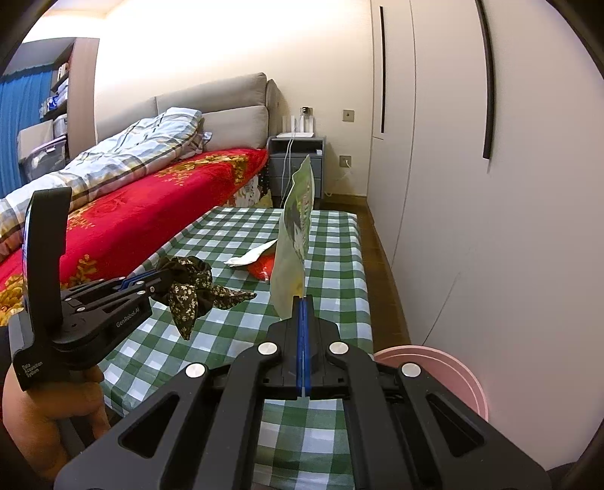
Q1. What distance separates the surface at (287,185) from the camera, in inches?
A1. 53.7 inches

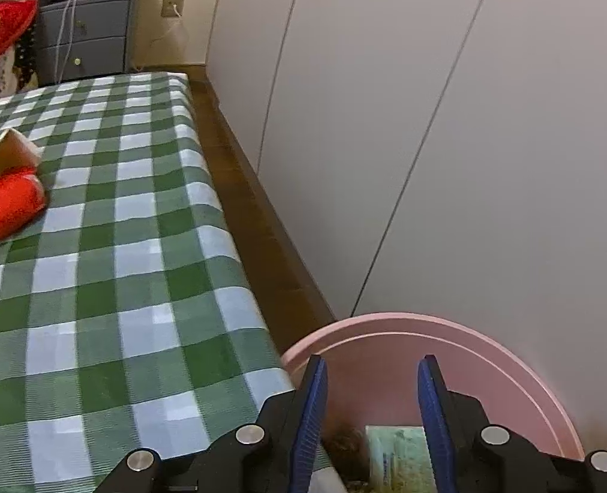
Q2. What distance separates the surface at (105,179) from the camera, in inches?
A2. 11.1 inches

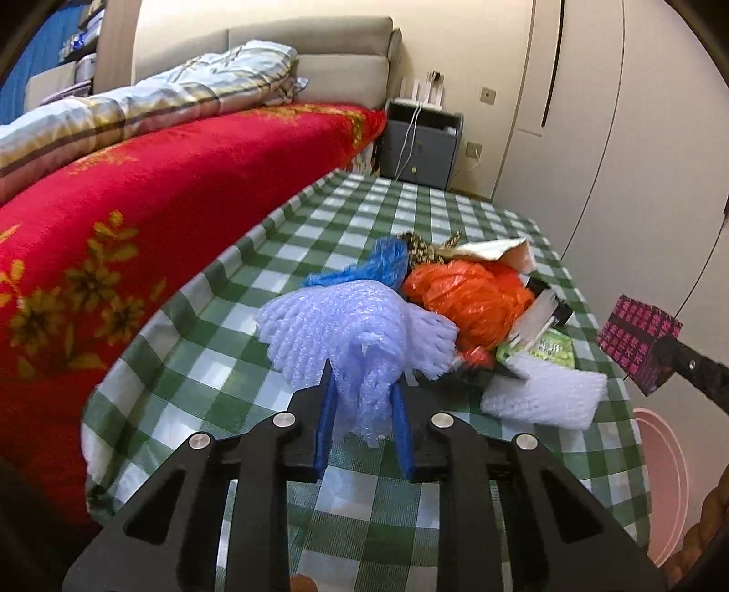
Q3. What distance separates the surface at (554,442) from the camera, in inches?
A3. 6.5 inches

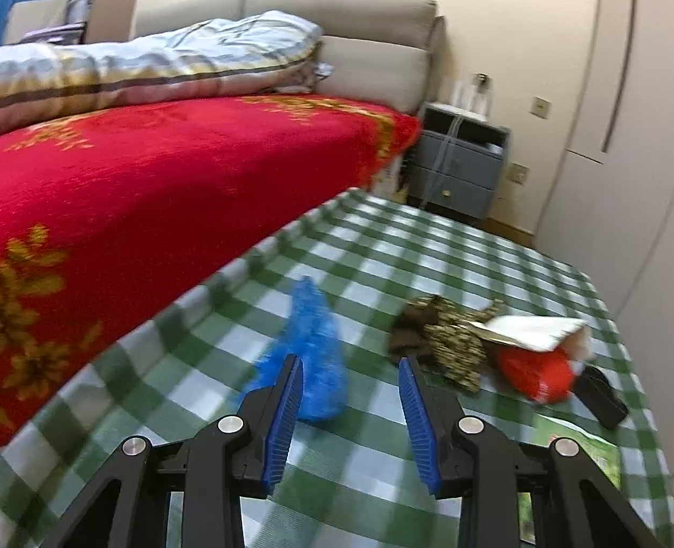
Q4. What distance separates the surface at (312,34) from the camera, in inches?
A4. 38.9 inches

